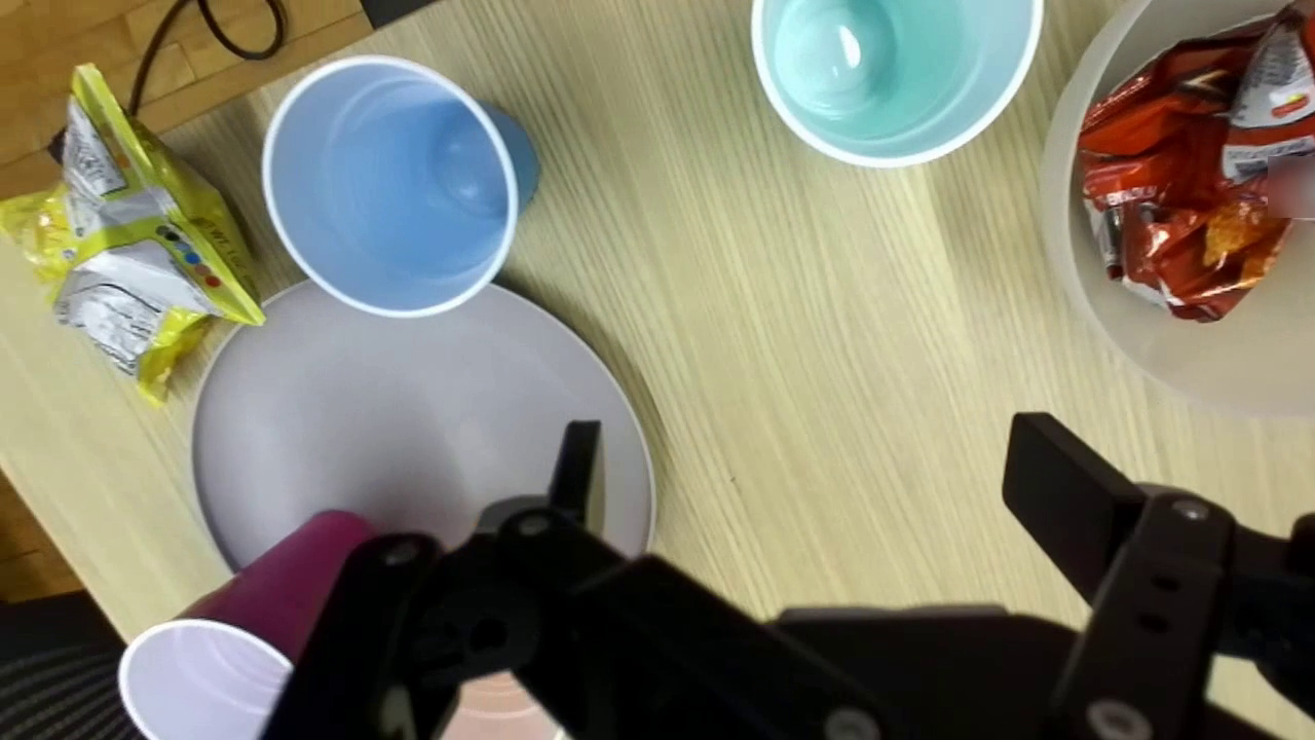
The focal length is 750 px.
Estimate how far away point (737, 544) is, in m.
0.44
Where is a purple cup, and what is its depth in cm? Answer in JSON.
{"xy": [208, 664], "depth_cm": 37.3}
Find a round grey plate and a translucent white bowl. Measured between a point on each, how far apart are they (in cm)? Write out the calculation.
Round grey plate: pixel (381, 417), depth ~ 42.6 cm
Translucent white bowl: pixel (1239, 361), depth ~ 37.0 cm
Offset across the image ~ 44.3 cm
Depth offset = 42.6 - 37.0 = 5.6 cm
Total distance = sqrt(offset across the image**2 + depth offset**2) = sqrt(44.3**2 + 5.6**2) = 44.7 cm
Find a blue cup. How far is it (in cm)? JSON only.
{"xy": [399, 168], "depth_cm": 35.0}
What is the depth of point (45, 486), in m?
0.46
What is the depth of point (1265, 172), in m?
0.30
